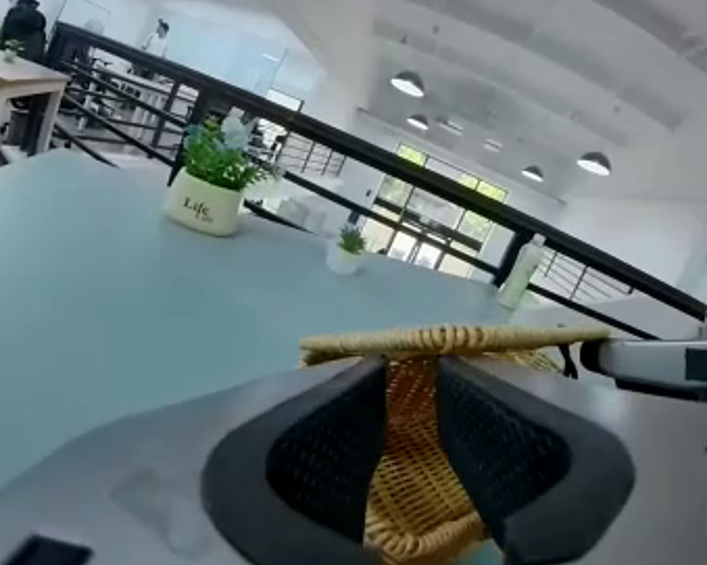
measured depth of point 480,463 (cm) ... 8.8
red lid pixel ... Can't see any red lid
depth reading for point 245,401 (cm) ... 8.3
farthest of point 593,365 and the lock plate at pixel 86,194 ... Not in frame
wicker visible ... Yes
